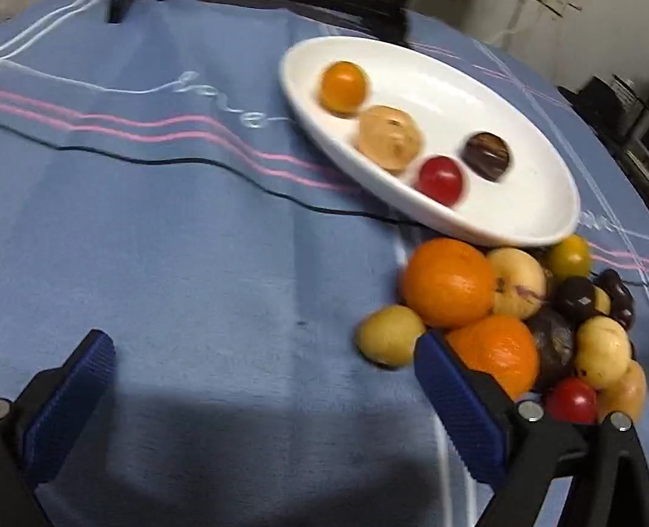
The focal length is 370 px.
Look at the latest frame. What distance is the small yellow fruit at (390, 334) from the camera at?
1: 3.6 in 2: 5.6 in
2
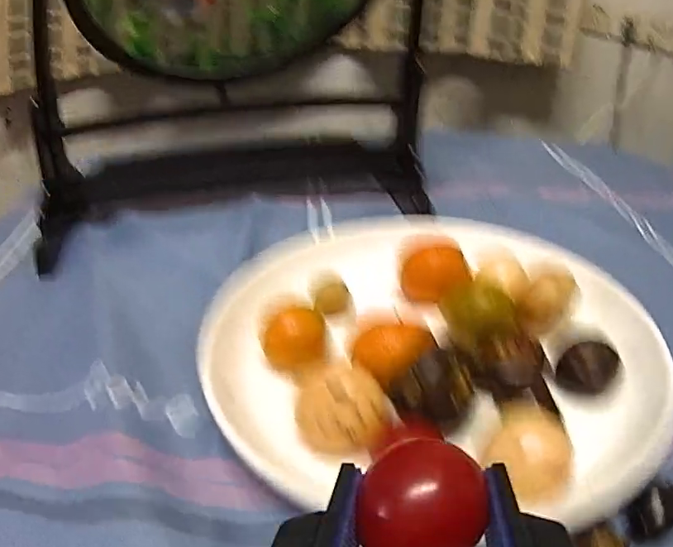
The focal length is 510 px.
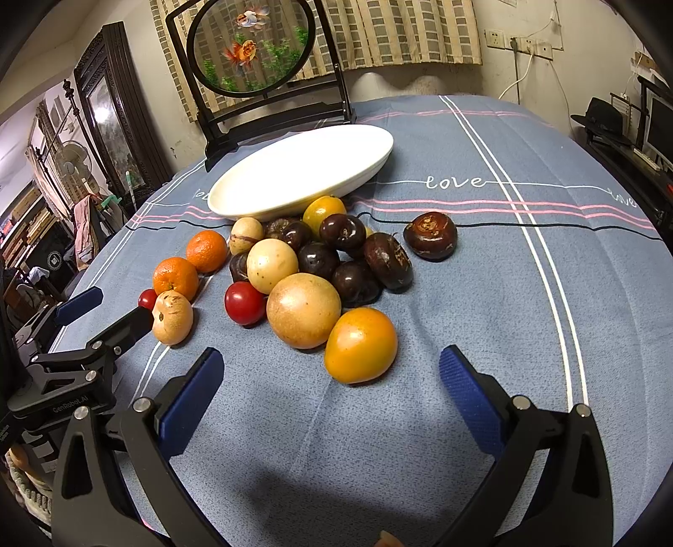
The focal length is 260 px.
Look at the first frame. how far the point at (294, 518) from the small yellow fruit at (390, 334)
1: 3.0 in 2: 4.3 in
1
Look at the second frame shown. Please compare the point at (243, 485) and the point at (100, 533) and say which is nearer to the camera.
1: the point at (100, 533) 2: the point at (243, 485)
1
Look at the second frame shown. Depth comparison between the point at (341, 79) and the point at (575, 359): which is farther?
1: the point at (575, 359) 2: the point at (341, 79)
2
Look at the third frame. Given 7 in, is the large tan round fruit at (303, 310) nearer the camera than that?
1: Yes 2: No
1
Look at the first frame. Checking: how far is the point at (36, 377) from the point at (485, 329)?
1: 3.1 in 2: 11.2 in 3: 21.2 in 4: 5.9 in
4
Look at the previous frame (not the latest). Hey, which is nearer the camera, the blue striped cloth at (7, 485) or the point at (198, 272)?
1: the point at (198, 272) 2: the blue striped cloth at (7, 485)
2
